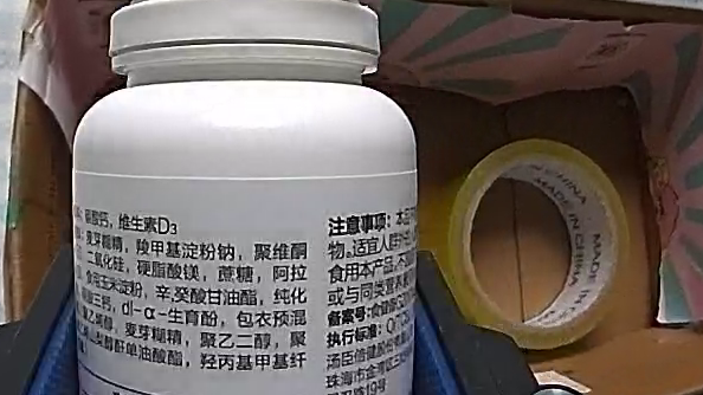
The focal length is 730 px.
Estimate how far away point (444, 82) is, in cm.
32.8
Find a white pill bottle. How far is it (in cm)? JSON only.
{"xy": [245, 307], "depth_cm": 7.7}
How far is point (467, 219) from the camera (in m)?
0.29
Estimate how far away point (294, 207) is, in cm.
7.9
